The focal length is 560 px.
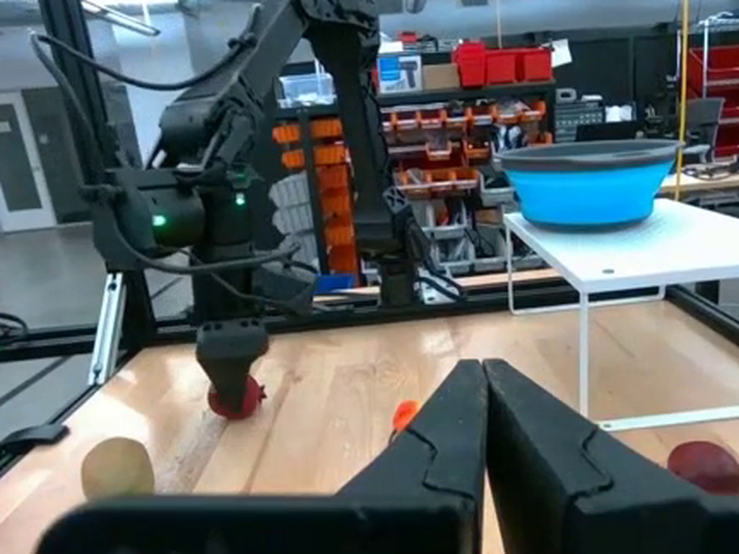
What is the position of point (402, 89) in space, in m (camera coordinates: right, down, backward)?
(0.139, -0.758, -2.251)

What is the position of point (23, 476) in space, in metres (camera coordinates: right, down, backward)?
(-0.299, 0.173, -0.505)

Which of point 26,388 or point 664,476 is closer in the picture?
point 664,476

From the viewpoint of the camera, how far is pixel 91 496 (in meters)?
0.413

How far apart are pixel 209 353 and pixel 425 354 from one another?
26.3 cm

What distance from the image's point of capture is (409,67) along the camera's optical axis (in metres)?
2.228

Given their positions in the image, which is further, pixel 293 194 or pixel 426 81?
pixel 293 194

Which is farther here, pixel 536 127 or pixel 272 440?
pixel 536 127

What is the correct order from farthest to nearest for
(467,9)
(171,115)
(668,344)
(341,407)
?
(467,9), (668,344), (341,407), (171,115)

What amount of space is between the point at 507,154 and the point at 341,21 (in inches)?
9.11

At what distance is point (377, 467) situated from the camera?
0.210 feet

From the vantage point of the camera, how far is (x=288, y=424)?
20.84 inches

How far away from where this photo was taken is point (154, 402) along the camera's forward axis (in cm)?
61.4

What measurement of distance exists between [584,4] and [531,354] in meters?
4.719

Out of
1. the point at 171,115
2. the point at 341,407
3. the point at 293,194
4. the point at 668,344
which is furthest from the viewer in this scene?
the point at 293,194

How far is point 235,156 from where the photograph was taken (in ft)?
1.559

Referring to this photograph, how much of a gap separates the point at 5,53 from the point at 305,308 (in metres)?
5.601

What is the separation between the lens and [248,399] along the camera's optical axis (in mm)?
548

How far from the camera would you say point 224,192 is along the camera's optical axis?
0.480 metres

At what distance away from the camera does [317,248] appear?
2.799 meters

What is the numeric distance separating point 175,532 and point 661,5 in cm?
542.4

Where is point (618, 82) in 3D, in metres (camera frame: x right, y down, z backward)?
(1.902, -1.487, -4.074)

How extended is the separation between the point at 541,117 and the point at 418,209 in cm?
62.8
